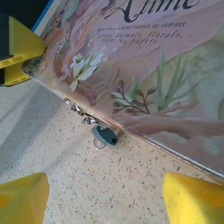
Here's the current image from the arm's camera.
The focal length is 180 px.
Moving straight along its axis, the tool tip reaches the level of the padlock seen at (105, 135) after 3.4 in.
